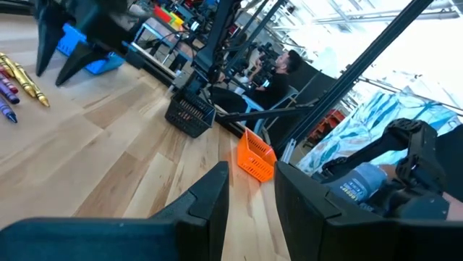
1. Should a rope on the yellow crayon seen at (42, 98) be pulled leftwards to centre it in the frame?
no
2. Pushed sideways the long way to the frame's border, which border does the red crayon seen at (3, 79) hit, right or left?
right
3. Suppose someone pokes the yellow crayon seen at (42, 98) so it slides left in the picture; does it go toward the centre or away from the centre of the frame?
away from the centre
